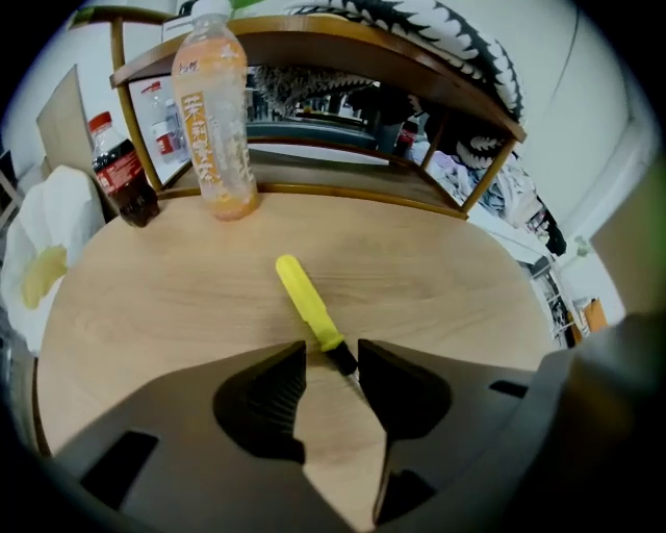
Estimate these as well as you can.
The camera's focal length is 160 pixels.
From where the picture was taken, the spot at pixel column 291, row 193 is about 219 mm away.
Taking the spot at pixel column 251, row 296 as the reference, the spot at pixel column 377, row 284 is farther away by 29 mm.
Going straight from the yellow-handled screwdriver at column 304, row 303 to the spot at pixel column 256, row 340 covers 47 mm.
The range from the camera to the spot at pixel column 342, row 187 is 237 mm.
From the look of it, the yellow-handled screwdriver at column 304, row 303 is 116 mm from the camera.
From the look of it, the spot at pixel column 256, row 340 is 106 mm from the camera.
From the lens, the spot at pixel column 188, row 305 is about 107 mm away.
